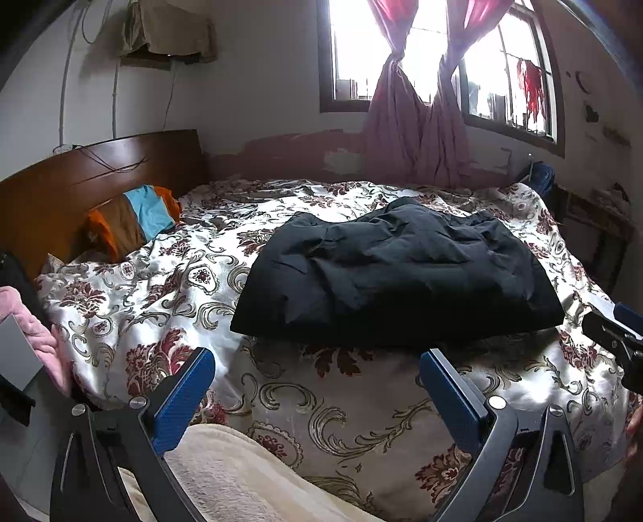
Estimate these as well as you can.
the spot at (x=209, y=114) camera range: 134.2cm.
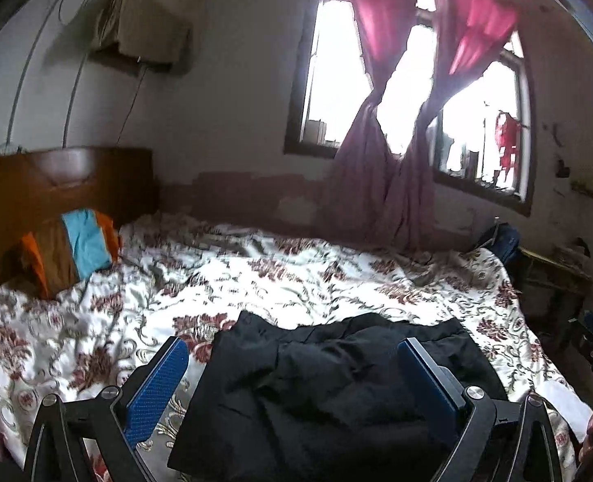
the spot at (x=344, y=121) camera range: 136.9cm.
